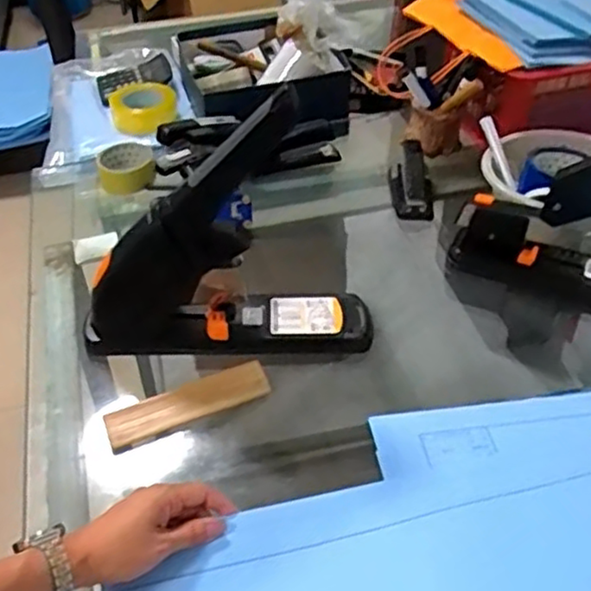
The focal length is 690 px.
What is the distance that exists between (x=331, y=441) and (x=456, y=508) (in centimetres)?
109.2

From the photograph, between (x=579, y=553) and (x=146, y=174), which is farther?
(x=146, y=174)

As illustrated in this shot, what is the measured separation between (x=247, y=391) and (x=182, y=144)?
49.2 centimetres

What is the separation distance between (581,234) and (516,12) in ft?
1.42

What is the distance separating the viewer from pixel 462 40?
3.492 ft

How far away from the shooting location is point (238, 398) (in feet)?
2.36

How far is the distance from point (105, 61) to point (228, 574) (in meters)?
1.15

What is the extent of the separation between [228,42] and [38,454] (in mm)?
931

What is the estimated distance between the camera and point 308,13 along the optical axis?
1.25 meters

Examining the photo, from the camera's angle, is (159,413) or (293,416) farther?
(293,416)

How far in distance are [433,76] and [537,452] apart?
2.006 ft

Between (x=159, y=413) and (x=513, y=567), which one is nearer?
(x=513, y=567)

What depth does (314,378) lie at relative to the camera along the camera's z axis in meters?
1.78

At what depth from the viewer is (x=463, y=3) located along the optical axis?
1.08 m

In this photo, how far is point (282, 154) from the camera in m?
1.04

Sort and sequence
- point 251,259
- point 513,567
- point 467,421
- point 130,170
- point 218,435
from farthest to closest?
point 218,435 → point 251,259 → point 130,170 → point 467,421 → point 513,567

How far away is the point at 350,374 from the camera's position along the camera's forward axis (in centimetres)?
177.5

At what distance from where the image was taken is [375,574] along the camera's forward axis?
1.903ft

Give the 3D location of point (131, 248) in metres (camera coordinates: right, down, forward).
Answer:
(-0.177, -0.051, 0.723)

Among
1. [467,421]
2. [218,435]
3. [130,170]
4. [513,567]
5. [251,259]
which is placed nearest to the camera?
[513,567]

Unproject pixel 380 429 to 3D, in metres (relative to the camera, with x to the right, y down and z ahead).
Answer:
(0.082, 0.133, 0.692)

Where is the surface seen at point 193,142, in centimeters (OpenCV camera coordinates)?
(-16.3, -24.0, 106.3)

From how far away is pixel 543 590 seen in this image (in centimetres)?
57.5
